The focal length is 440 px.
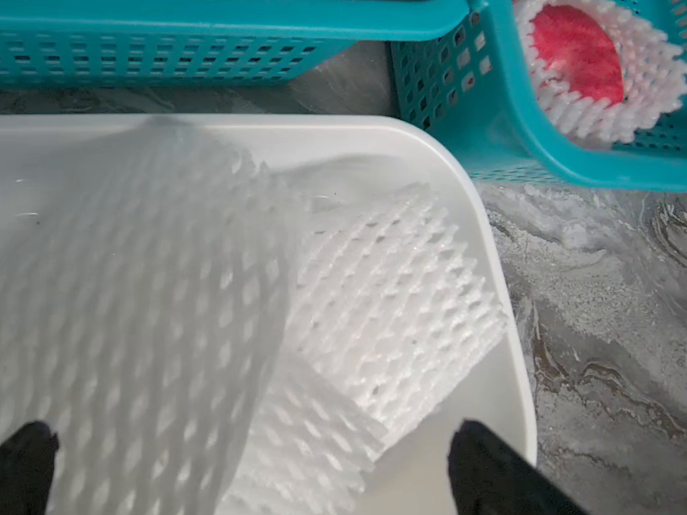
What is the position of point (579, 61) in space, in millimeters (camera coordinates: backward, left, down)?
(-177, -86, -70)

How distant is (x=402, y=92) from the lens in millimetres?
257

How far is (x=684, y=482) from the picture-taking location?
334 mm

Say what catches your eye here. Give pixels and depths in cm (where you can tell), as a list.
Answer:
- blurred foam net (115,322)
- white tub (513,375): 19.9 cm

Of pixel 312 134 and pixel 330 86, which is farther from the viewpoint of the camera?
pixel 330 86

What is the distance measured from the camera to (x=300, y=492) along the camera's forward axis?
0.155 metres

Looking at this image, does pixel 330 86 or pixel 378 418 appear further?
pixel 330 86

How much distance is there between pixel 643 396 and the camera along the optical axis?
33.3cm

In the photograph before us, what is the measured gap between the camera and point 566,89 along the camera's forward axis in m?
0.172

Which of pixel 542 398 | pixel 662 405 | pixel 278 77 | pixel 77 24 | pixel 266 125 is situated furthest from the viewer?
pixel 662 405

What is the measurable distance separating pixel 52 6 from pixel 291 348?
0.125m

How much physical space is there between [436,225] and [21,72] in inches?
7.06

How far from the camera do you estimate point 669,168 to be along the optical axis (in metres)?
0.190

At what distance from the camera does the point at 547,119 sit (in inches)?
6.95

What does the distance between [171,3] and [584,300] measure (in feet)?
1.004

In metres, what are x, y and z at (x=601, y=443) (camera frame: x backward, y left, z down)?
(-0.309, -0.147, 0.101)

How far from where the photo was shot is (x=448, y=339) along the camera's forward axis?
0.574 ft

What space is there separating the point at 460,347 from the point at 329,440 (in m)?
0.059
